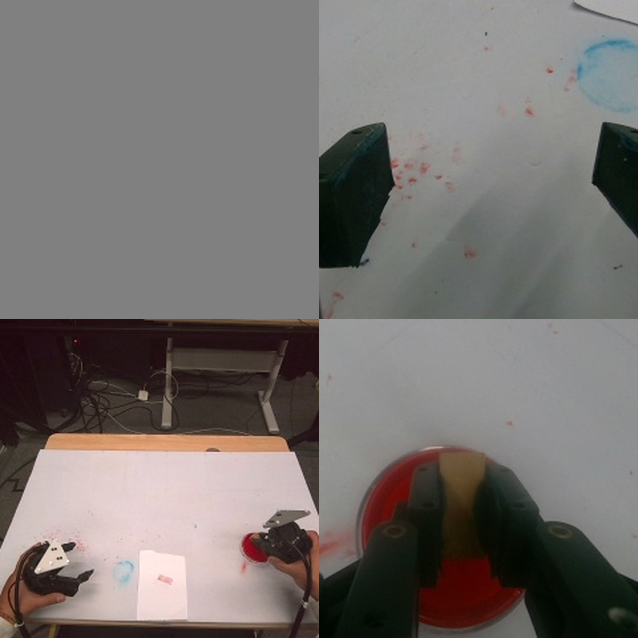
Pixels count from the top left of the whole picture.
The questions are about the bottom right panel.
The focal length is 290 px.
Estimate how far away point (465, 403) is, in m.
0.162
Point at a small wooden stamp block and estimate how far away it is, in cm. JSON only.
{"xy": [461, 501], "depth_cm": 9.4}
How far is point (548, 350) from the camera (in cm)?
18.2
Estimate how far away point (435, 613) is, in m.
0.112
